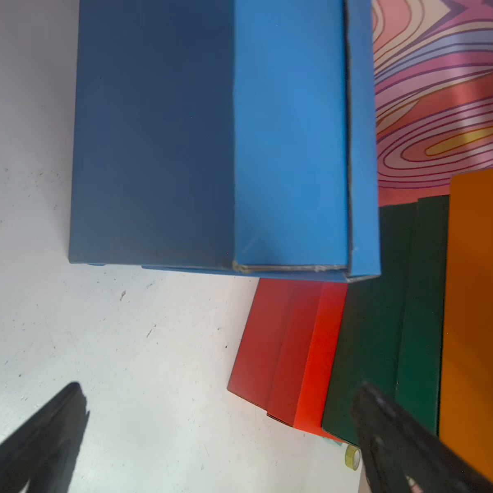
Can you confirm the jaws are lined up with the blue box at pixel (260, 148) to within 4 cm?
No.
Would the gripper still be short of the blue box after advancing 7.8 cm in the direction it points?
No.
